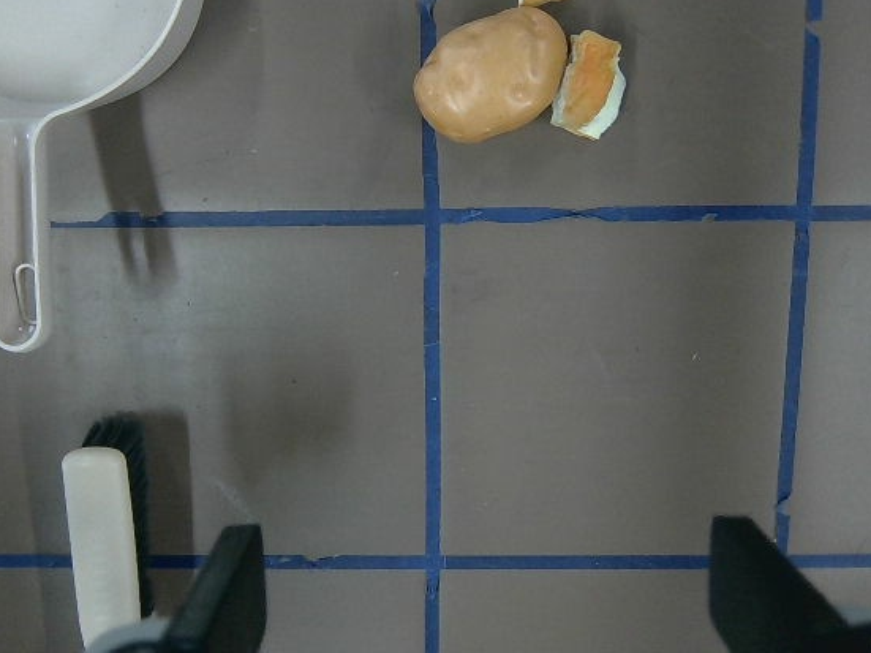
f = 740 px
Were the photo printed and hung upside down on a wall, which of the brush handle seen at x=95, y=471 or the dustpan handle seen at x=18, y=217 would be seen nearer the ceiling?
the brush handle

If this photo were mirrored side-to-side, on which side of centre would the brush handle seen at x=95, y=471 be: right or left?
right

